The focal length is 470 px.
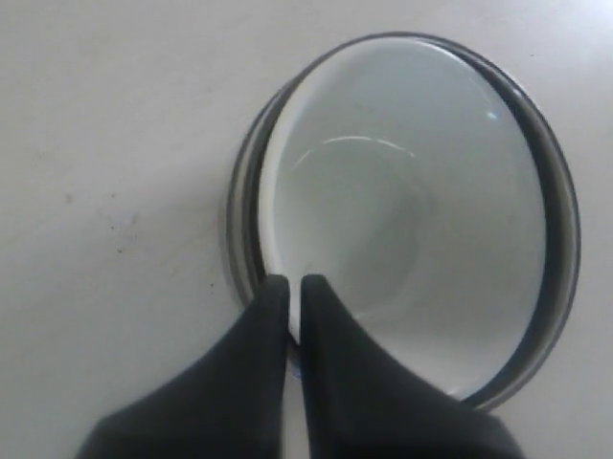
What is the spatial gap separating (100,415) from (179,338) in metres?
0.041

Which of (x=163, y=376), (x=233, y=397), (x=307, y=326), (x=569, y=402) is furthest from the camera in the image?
(x=569, y=402)

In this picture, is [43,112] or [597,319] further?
[597,319]

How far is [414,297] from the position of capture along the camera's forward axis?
0.220 m

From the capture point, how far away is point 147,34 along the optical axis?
22.0 cm

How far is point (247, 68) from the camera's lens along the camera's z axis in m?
0.234

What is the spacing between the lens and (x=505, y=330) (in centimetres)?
19.3

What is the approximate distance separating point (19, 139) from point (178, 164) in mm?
64

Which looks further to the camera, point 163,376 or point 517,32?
point 517,32

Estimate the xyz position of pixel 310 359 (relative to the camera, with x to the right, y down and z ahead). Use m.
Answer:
(0.001, 0.031, 0.096)

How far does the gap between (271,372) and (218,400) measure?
0.48 inches

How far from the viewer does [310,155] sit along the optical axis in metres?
0.216

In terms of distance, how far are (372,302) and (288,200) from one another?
2.44 inches

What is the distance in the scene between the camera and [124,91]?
0.213 meters

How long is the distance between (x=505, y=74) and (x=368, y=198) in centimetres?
13.6

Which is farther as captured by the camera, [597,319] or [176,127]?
[597,319]

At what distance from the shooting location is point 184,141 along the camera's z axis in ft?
0.716

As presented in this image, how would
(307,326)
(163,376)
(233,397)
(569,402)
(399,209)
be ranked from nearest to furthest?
(233,397), (307,326), (163,376), (399,209), (569,402)

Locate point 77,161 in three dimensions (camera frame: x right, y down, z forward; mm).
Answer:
(-97, -20, 202)

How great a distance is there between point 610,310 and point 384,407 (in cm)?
29.3

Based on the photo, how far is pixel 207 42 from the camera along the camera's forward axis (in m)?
0.229

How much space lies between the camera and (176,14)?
226mm

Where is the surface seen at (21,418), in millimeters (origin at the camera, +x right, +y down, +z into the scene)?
(-109, 81, 183)
